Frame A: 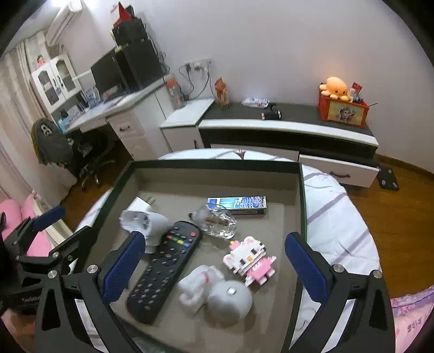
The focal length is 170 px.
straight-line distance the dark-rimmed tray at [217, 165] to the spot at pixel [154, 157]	1062 mm.
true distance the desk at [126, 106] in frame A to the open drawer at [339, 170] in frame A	1363 mm.
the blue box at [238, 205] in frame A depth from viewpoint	214 mm.
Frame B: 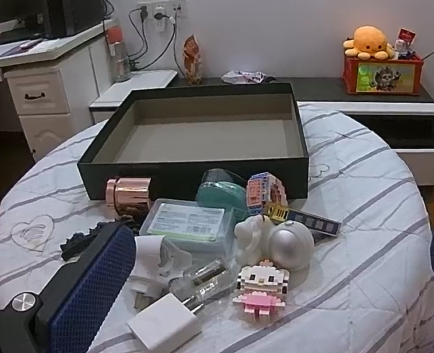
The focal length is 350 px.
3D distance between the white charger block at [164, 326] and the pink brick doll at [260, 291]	85 mm.
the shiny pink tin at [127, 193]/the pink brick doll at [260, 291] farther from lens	The shiny pink tin.
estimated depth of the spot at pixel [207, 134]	556 mm.
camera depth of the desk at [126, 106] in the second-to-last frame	845 mm.
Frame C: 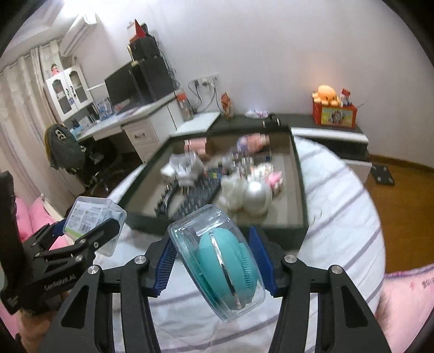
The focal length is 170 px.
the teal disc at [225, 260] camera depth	77 mm.
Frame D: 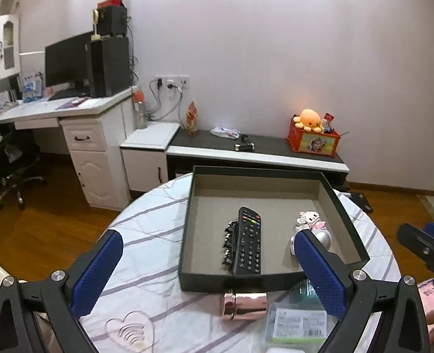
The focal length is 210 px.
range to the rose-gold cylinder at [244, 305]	204 mm.
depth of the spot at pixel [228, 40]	1129 mm.
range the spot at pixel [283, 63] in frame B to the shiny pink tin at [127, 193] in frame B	1372 mm.
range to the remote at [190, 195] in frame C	271 mm.
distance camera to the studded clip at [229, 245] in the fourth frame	309 mm.
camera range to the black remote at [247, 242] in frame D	304 mm.
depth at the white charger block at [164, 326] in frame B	269 mm.
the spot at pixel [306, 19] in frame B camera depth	1437 mm.
